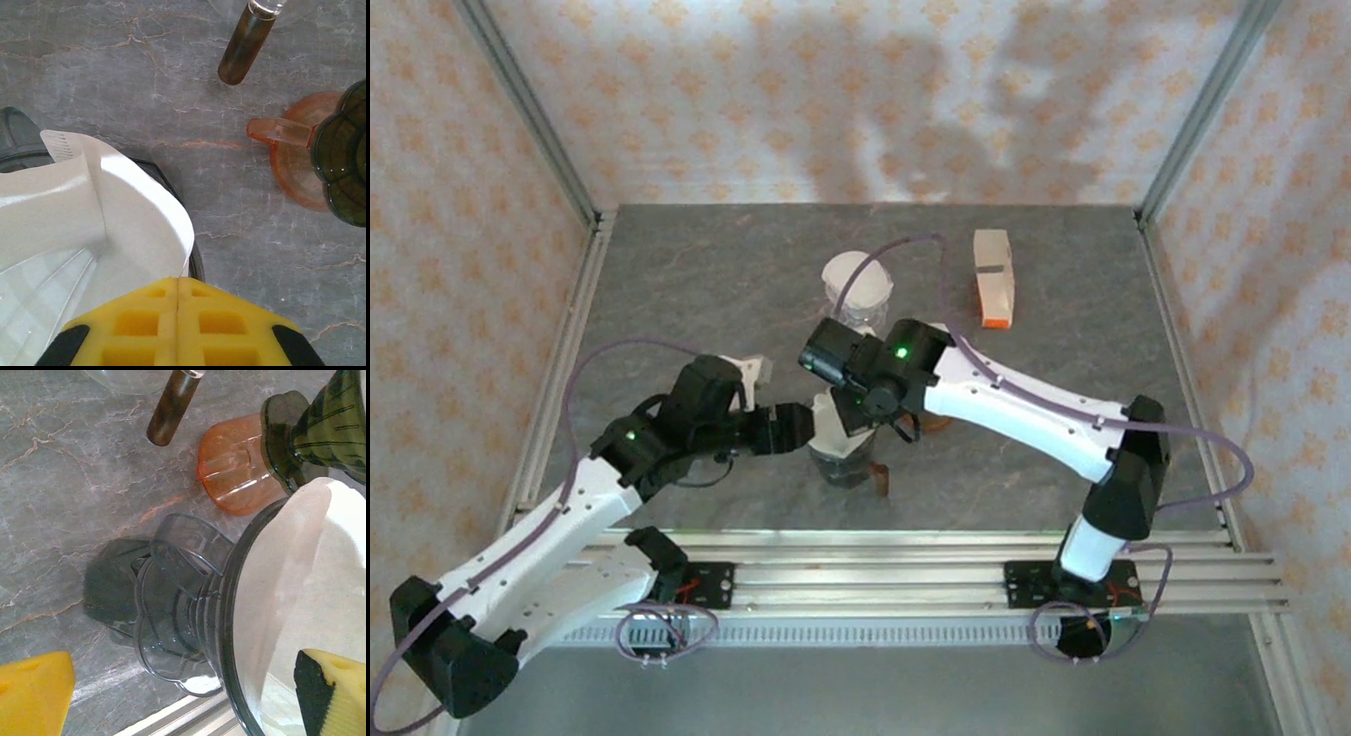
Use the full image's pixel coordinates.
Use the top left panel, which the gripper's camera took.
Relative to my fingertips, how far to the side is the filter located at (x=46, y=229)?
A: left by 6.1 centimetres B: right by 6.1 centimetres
A: left by 6.1 centimetres
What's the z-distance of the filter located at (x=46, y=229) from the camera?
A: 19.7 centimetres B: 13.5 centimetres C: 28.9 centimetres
B: 13.5 centimetres
